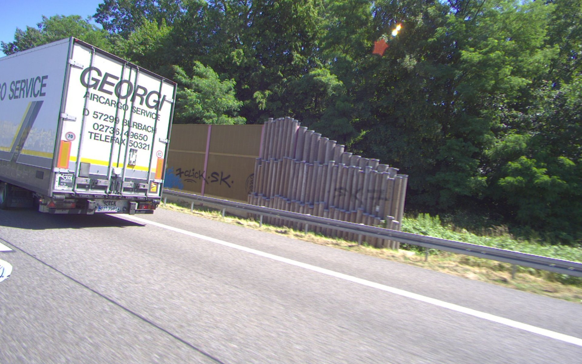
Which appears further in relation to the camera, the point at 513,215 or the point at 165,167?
the point at 513,215

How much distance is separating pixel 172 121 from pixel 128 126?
124 cm

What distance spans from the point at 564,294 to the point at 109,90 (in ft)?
34.3

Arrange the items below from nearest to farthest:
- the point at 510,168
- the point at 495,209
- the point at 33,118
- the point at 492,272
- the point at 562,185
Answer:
the point at 33,118 < the point at 492,272 < the point at 562,185 < the point at 510,168 < the point at 495,209

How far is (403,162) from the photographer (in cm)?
2243

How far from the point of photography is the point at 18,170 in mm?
7129

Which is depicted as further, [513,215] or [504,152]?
[513,215]

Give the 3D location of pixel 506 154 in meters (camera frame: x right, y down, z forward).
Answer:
(14.93, -2.36, 20.87)

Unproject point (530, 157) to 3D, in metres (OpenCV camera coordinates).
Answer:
(17.93, -2.37, 22.53)

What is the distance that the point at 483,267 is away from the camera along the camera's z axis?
9.05m

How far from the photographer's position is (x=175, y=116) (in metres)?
7.39

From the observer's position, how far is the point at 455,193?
22.8 metres

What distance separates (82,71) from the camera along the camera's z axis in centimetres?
568

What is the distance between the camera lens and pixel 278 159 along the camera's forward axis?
1481 cm

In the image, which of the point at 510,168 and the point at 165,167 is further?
the point at 510,168

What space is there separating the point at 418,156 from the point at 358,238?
13.3 metres

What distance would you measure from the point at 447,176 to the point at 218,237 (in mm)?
18802

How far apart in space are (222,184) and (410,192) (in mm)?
16160

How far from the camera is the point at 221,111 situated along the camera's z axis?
2210 centimetres

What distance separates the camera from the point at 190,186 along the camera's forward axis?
18.2m

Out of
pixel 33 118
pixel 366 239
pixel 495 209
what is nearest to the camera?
pixel 33 118

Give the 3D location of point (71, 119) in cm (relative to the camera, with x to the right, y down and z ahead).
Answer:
(-438, -135, 592)

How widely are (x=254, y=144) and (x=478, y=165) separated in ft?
60.3
